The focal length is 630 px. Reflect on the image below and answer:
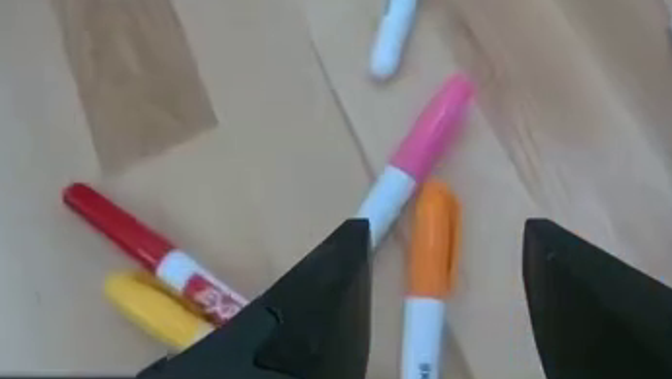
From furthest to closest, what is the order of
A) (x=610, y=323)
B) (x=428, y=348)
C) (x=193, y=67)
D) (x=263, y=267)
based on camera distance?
(x=193, y=67) → (x=263, y=267) → (x=428, y=348) → (x=610, y=323)

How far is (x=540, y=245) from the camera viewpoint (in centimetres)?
9.3

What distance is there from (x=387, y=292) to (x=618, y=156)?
3.55 inches

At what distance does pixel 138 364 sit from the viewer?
8.63 inches

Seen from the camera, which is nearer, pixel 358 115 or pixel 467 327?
pixel 467 327

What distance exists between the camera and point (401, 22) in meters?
0.223

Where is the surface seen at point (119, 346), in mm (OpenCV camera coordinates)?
(-72, 52, 222)

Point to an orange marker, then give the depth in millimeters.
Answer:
[426, 288], 198 millimeters

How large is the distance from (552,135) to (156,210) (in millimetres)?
142

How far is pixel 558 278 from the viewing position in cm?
8.6

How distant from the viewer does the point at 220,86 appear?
23.9 centimetres

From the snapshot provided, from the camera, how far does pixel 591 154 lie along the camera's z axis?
208 mm

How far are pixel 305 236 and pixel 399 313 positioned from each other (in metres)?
0.041

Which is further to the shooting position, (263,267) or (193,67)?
(193,67)

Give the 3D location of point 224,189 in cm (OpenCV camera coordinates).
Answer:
(-3.9, 0.0, 22.9)

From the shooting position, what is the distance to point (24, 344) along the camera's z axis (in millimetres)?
228

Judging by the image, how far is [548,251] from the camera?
89 mm

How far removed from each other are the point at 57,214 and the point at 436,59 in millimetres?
149
